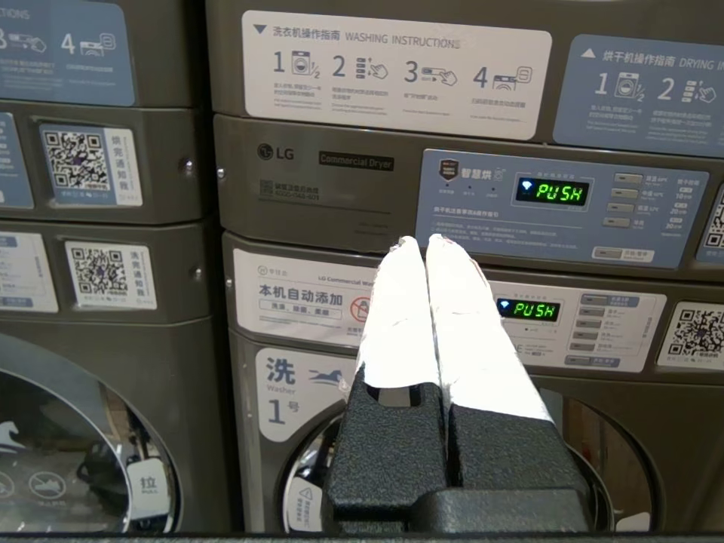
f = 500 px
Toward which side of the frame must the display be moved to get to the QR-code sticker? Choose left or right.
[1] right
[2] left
2
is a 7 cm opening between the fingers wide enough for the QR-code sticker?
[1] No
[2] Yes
1
